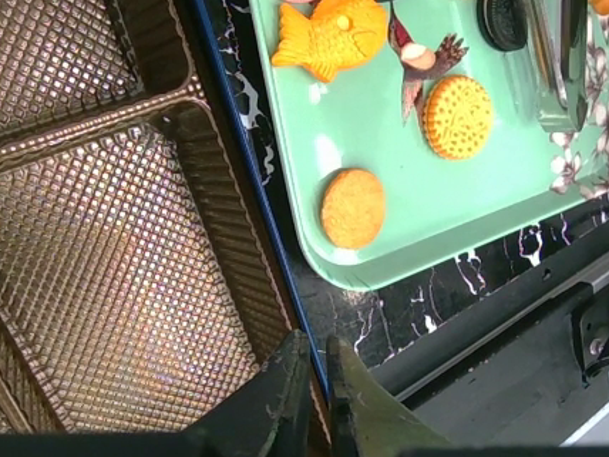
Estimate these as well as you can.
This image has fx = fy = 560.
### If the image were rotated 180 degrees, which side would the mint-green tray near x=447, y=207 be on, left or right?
Left.

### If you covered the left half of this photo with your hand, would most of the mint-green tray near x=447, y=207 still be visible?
Yes.

